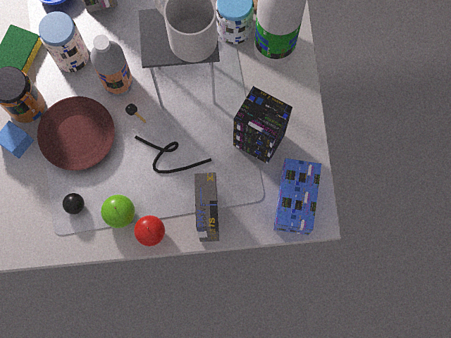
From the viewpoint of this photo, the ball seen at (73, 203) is 1.34 m away.
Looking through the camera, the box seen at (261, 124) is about 1.24 m away.
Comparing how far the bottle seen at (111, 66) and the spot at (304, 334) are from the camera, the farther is the spot at (304, 334).
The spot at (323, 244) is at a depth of 2.29 m.
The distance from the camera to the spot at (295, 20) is 1.26 m.
